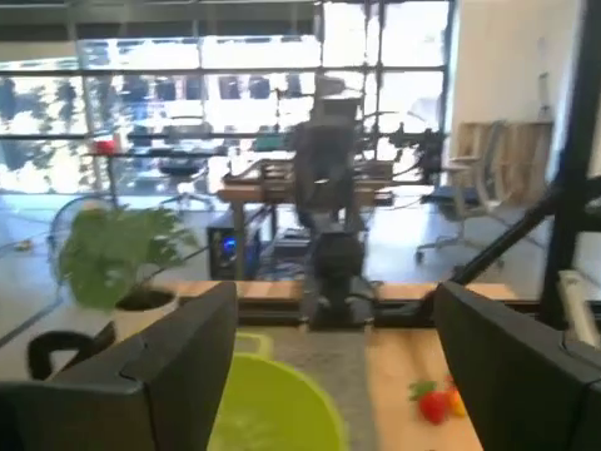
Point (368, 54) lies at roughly 3.77 m from the camera.
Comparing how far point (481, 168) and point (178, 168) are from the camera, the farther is point (178, 168).
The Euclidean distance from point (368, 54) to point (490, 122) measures 1.26 m.
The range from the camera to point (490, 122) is 3.57 m.
